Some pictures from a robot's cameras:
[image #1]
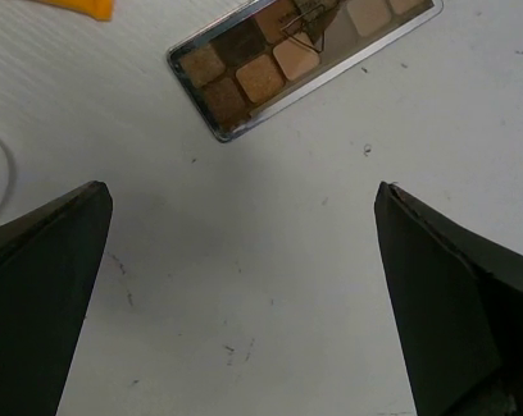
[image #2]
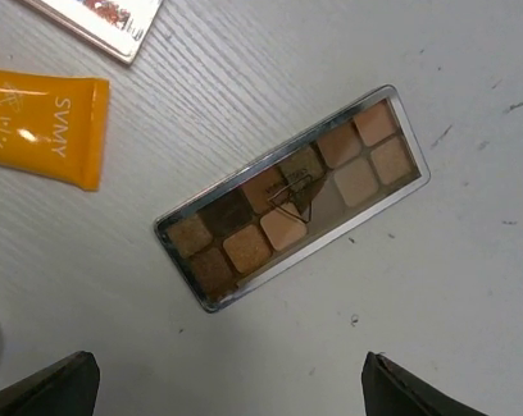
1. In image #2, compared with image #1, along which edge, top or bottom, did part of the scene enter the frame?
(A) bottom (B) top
(B)
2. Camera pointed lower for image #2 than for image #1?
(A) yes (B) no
(B)
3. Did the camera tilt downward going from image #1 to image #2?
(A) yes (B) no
(B)
